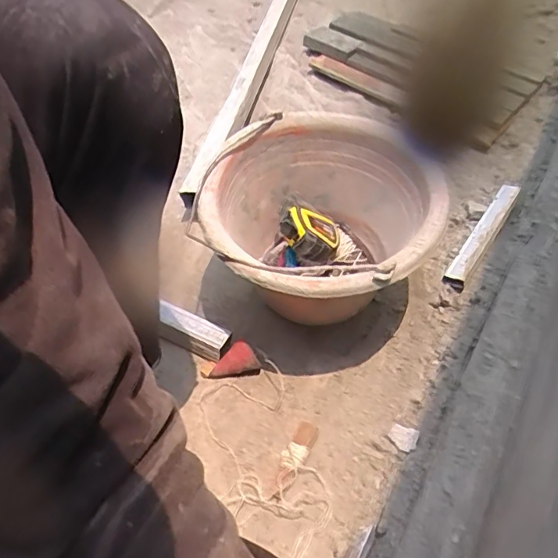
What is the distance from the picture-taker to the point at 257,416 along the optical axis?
54.4 cm

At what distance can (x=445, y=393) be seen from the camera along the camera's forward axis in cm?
53.3

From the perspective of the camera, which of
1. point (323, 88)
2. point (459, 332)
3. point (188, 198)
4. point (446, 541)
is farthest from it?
point (323, 88)

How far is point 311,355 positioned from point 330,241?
0.455 ft

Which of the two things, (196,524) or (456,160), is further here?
(456,160)

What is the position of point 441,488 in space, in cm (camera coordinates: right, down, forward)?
(14.2, 18.2, 44.4)

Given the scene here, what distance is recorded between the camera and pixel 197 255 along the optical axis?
2.184ft

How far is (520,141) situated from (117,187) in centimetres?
79.0

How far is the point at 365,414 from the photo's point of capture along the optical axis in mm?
541

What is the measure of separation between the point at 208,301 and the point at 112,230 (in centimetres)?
34.3

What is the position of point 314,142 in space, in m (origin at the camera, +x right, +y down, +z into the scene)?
(0.044, -0.168, 0.631)

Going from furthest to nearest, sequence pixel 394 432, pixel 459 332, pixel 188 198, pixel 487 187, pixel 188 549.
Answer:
1. pixel 487 187
2. pixel 188 198
3. pixel 459 332
4. pixel 394 432
5. pixel 188 549

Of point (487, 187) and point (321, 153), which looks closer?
point (321, 153)

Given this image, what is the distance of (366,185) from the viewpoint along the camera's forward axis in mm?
632

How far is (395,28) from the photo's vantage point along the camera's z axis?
1.064 meters

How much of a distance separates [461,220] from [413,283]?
0.159 m

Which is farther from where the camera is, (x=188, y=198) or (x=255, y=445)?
(x=188, y=198)

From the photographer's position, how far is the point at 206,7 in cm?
108.7

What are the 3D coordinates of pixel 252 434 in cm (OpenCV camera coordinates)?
(-2.7, 16.1, 53.1)

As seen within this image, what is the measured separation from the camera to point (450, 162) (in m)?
0.830

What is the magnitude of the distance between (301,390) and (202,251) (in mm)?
225

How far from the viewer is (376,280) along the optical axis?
1.510 feet

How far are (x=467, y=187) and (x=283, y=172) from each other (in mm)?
325
